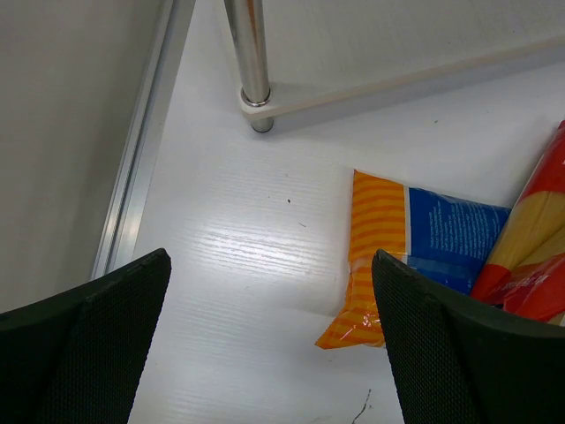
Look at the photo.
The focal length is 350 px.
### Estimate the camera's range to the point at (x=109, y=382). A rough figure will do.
4 inches.

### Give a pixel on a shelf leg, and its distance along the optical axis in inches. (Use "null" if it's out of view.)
(x=249, y=53), 10 inches

